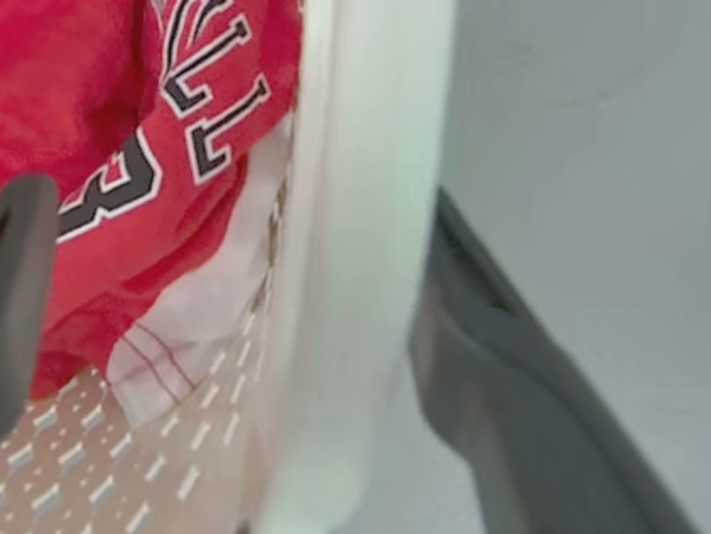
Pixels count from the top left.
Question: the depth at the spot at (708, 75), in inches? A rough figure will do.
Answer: 10 inches

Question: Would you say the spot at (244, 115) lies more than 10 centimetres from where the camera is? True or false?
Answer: True

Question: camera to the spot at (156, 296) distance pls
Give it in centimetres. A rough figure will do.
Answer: 21 centimetres

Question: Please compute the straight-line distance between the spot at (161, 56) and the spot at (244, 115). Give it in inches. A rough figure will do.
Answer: 1 inch

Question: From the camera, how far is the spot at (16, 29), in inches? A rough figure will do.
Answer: 7 inches

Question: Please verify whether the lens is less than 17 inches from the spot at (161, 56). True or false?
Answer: True

